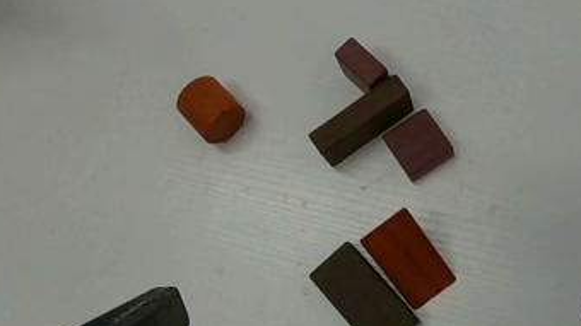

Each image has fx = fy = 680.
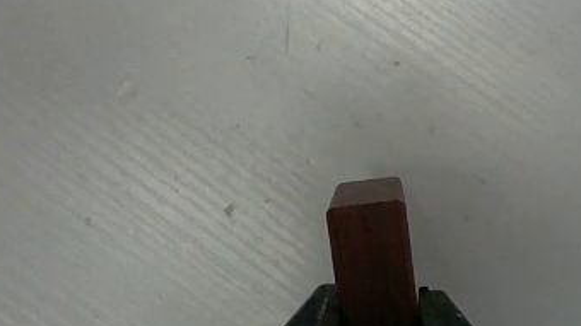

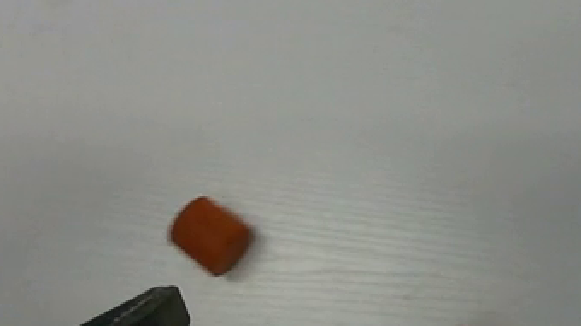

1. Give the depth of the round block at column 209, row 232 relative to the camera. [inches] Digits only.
12.5
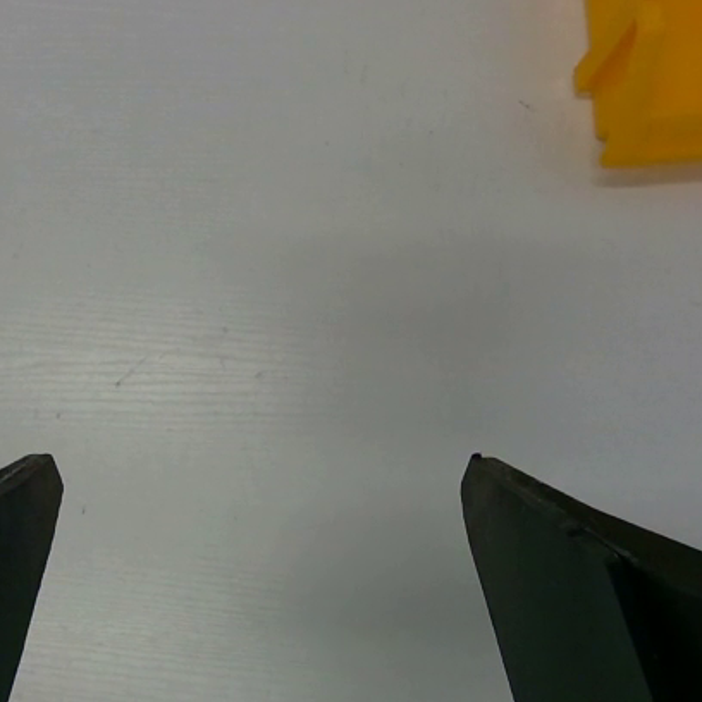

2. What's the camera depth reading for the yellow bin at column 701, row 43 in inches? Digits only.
14.1
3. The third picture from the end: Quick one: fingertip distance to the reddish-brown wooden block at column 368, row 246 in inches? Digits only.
0.9
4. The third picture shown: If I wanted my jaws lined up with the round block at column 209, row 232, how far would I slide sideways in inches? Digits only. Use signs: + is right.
-3.2
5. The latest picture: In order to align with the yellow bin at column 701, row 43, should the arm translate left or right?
right
